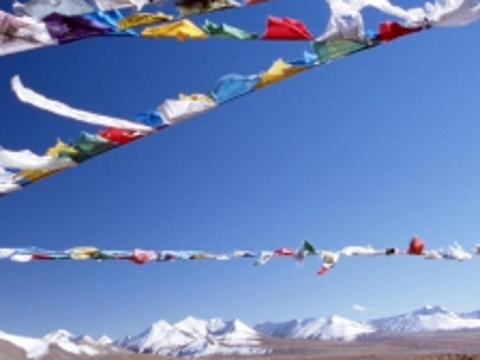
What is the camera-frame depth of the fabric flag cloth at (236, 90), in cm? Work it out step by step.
Edges: (210, 95), (258, 75)
Actual span parallel to the image plane ≈ 24.1 cm
Span in pixels = √((258 − 210)² + (95 − 75)²) = 52 px
Focal length ≈ 630 px
Distance from the camera = focal length × actual span ÷ span in pixels = 630 × 24.1 ÷ 52 = 292.0 cm
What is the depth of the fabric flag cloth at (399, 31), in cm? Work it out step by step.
Edges: (375, 40), (424, 26)
Actual span parallel to the image plane ≈ 19.8 cm
Span in pixels = √((424 − 375)² + (40 − 26)²) = 51 px
Distance from the camera = focal length × actual span ÷ span in pixels = 630 × 19.8 ÷ 51 = 244.6 cm
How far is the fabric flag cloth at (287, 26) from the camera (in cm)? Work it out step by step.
Edges: (262, 36), (313, 37)
Actual span parallel to the image plane ≈ 20.5 cm
Span in pixels = √((313 − 262)² + (37 − 36)²) = 51 px
Distance from the camera = focal length × actual span ÷ span in pixels = 630 × 20.5 ÷ 51 = 253.2 cm
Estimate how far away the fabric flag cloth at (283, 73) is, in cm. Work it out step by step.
Edges: (256, 88), (307, 67)
Actual span parallel to the image plane ≈ 24.9 cm
Span in pixels = √((307 − 256)² + (88 − 67)²) = 55 px
Distance from the camera = focal length × actual span ÷ span in pixels = 630 × 24.9 ÷ 55 = 285.2 cm
